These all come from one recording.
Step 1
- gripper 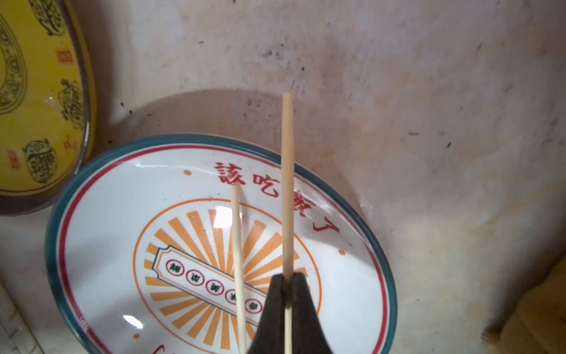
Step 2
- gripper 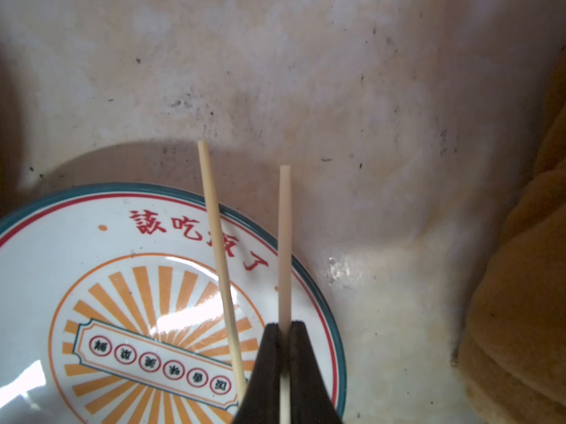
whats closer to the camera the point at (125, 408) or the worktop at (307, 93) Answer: worktop at (307, 93)
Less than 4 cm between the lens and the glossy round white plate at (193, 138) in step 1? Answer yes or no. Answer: No.
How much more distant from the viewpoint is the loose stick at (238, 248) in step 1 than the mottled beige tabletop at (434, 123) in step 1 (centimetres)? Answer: 2.6
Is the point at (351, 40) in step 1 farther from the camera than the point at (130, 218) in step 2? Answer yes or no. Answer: No.
